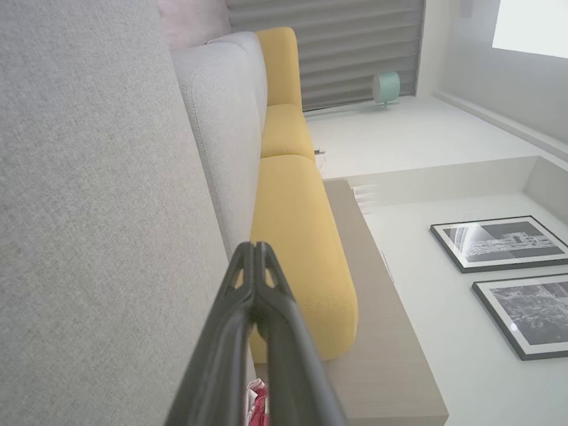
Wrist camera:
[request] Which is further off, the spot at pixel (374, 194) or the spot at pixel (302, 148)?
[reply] spot at pixel (374, 194)
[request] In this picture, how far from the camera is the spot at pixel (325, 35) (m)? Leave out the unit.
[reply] 3.32
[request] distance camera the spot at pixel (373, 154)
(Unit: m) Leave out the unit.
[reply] 2.35
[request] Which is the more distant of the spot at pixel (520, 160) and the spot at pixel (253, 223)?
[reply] spot at pixel (520, 160)
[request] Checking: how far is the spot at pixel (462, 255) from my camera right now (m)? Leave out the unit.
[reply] 1.68
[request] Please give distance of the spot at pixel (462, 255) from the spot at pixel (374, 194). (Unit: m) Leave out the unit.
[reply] 0.69
